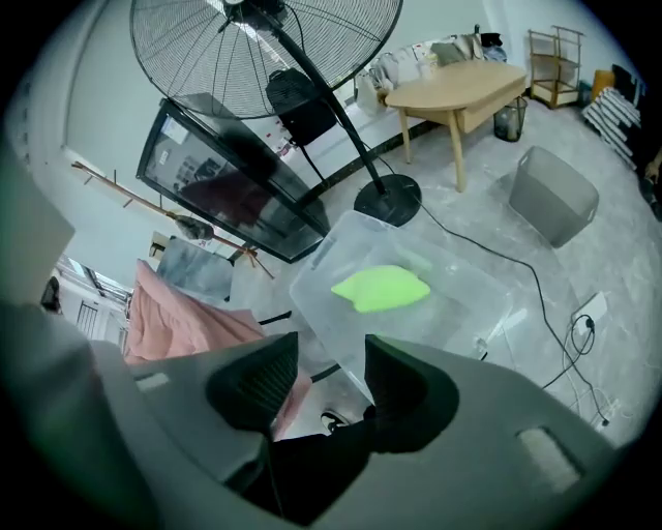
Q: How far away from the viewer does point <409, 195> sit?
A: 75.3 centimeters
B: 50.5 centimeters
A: A
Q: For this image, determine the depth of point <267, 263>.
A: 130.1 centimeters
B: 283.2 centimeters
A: A
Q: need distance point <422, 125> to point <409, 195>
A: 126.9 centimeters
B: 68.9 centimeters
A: B
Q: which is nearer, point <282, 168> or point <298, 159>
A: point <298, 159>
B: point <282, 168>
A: B
